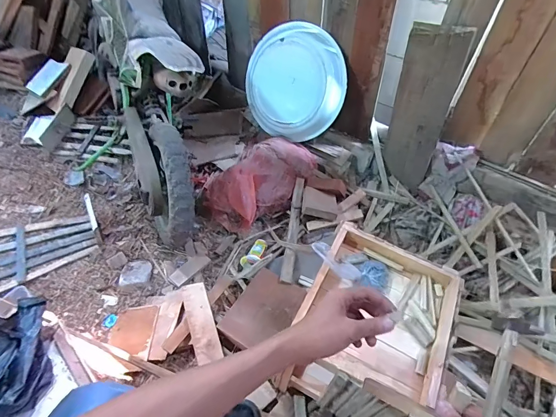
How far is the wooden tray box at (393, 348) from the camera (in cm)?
58.1
